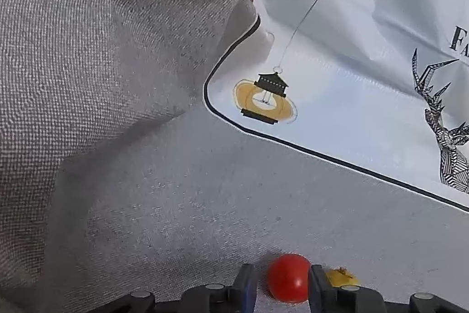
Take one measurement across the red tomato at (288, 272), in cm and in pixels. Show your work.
True size ≈ 3.1 cm
Opposite edges: (285, 302), (290, 253)
Apparent size = √((290 − 285)² + (302 − 253)²) = 49 px
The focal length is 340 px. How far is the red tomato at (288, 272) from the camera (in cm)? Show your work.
Distance = focal length × true size ÷ apparent size = 340 × 3.1 ÷ 49 = 21.5 cm
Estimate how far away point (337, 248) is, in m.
0.254
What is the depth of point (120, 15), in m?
0.111
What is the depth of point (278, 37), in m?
0.349
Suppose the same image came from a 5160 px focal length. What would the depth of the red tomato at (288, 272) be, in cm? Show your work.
Distance = focal length × true size ÷ apparent size = 5160 × 3.1 ÷ 49 = 326.4 cm
